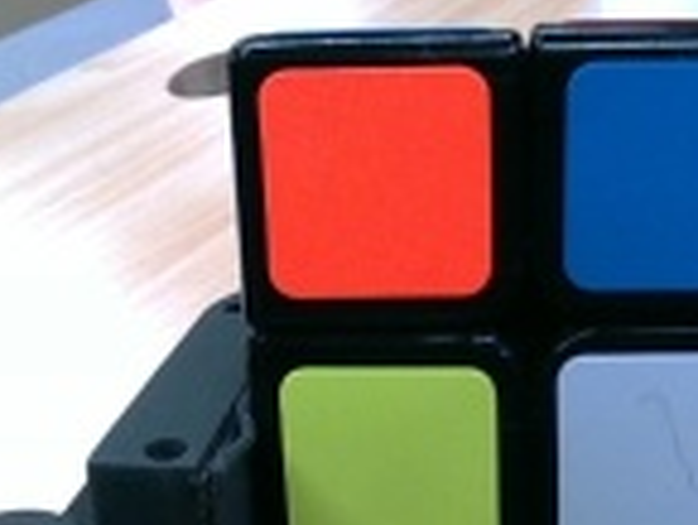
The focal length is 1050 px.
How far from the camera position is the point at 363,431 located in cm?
7.7

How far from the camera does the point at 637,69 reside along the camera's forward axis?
70mm

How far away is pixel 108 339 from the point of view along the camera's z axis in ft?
1.073

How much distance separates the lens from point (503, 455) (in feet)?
0.246

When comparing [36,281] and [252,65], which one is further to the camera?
[36,281]

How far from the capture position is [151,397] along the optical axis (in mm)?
84

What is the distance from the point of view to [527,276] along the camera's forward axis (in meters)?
0.074

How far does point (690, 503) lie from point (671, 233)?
0.020 meters

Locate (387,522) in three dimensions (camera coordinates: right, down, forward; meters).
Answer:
(0.003, 0.019, 0.078)

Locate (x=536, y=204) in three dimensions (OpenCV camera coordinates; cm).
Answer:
(1.3, -0.4, 7.3)

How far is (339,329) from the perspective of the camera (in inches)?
3.04

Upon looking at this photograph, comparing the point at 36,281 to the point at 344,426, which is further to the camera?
the point at 36,281

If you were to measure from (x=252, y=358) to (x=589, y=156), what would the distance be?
0.029m

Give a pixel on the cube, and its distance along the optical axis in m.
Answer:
(666, 416), 0.072 m

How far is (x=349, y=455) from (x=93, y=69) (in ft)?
1.539

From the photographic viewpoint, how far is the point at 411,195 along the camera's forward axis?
0.244 ft

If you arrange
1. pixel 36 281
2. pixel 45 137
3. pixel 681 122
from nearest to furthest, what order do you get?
pixel 681 122
pixel 36 281
pixel 45 137
